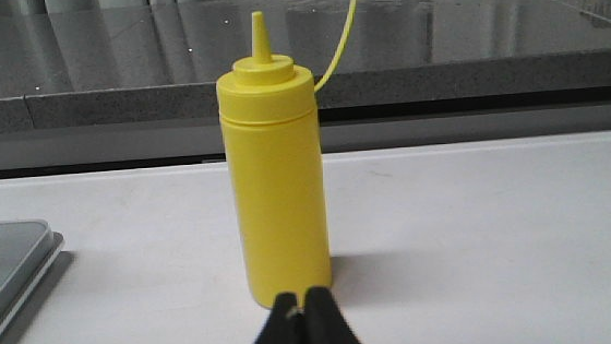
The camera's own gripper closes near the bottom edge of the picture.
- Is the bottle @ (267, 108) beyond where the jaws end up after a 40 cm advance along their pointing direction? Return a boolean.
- false
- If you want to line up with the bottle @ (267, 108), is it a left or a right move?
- Left, judging by the image.
